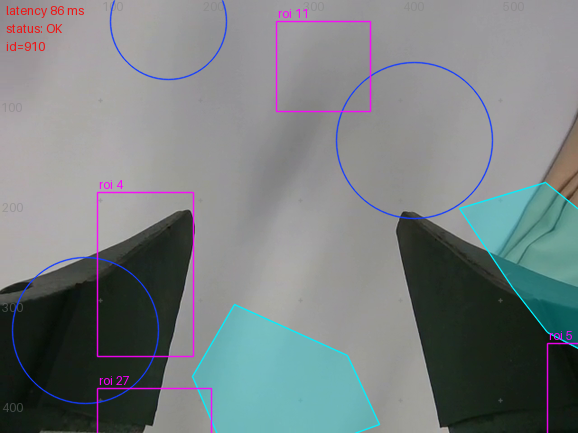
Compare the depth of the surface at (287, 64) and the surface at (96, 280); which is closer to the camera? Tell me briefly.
The surface at (96, 280), I think.
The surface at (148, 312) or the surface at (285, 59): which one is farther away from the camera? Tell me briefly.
The more distant is the surface at (285, 59).
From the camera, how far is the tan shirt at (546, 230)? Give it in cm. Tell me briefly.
The camera is 31.4 cm from the tan shirt at (546, 230).
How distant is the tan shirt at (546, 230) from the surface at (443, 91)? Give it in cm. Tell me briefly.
Roughly 15.6 cm.
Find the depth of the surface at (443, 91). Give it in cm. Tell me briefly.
It's 31.2 cm away.
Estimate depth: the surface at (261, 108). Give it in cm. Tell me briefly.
30.4 cm from the camera.
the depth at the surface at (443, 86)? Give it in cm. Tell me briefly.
It's 31.1 cm away.
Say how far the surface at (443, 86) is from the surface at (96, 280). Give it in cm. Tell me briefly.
32.2 cm or so.
